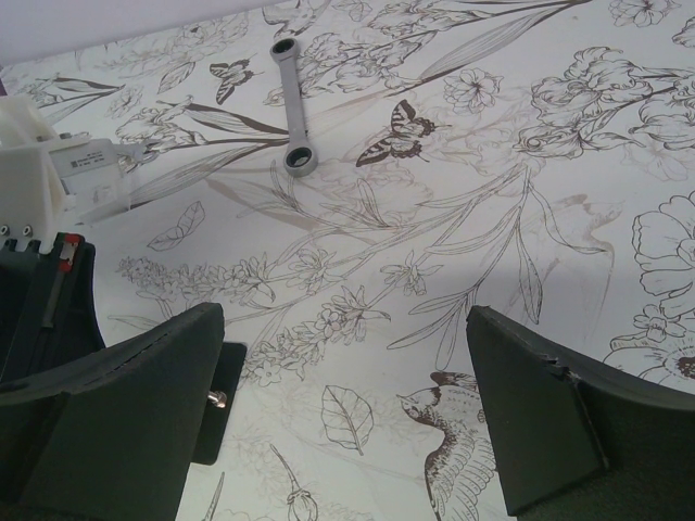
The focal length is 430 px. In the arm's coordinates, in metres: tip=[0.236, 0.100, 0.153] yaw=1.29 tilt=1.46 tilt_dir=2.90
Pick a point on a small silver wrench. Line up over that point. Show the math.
Small silver wrench: pixel (300, 162)
Spot straight below the gripper: (409, 416)
Gap right in the image ≈ -0.088 m
Gap up in the image ≈ 0.242 m
Image right, in the arm's axes = (cos(yaw), sin(yaw)) = (cos(1.29), sin(1.29)) = (0.277, 0.961)
Image up, in the arm's axes = (-sin(yaw), cos(yaw)) = (-0.961, 0.277)
Move = gap right × image right + gap up × image up = -0.088 × (0.277, 0.961) + 0.242 × (-0.961, 0.277) = (-0.257, -0.018) m
Goal = tip + move = (0.236, 0.100) + (-0.257, -0.018) = (-0.021, 0.082) m
Length of the move = √((-0.257)² + (-0.018)²) = 0.258 m
Lined up before moving (within 0.02 m)? 0.258 ≥ 0.02, so no
